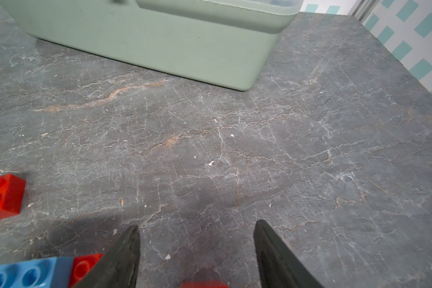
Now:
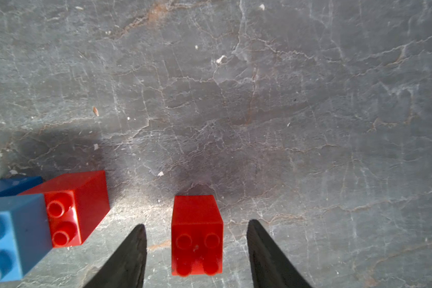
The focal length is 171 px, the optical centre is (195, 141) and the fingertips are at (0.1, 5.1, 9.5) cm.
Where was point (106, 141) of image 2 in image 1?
[124, 226]
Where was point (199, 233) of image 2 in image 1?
out of view
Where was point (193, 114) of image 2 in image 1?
[194, 200]
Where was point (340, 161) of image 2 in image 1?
[327, 237]
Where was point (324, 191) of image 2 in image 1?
[327, 271]
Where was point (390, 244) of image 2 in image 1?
out of view
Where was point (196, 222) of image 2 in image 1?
[203, 287]
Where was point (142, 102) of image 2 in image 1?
[157, 193]
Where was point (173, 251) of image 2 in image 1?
out of view
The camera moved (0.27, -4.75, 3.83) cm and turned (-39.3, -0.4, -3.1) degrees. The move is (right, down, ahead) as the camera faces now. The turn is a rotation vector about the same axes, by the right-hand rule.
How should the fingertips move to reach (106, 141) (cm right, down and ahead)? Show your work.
Match in image 1: (124, 226)
Lens distortion: small, but non-square pixels can throw off triangulation
Depth ≈ 13.2 cm
Right of the camera = (x - centre x) * depth / focal length = (106 - 195) * 13.2 / 171 = -6.9 cm
Down from the camera = (y - centre y) * depth / focal length = (141 - 141) * 13.2 / 171 = 0.0 cm
Offset = (right, down, depth) - fingertips = (-6.9, 0.0, 13.2) - (0.1, 5.1, 9.5) = (-7.0, -5.1, 3.7) cm
Between the fingers? no
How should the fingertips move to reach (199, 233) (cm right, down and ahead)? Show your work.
Match in image 1: out of view, so can't triangulate
Depth ≈ 9.8 cm
Right of the camera ≈ 0.2 cm
Down from the camera ≈ 5.0 cm
Offset = (right, down, depth) - fingertips = (0.2, 5.0, 9.8) - (0.1, 5.1, 9.5) = (0.1, -0.1, 0.3) cm
Between the fingers? yes
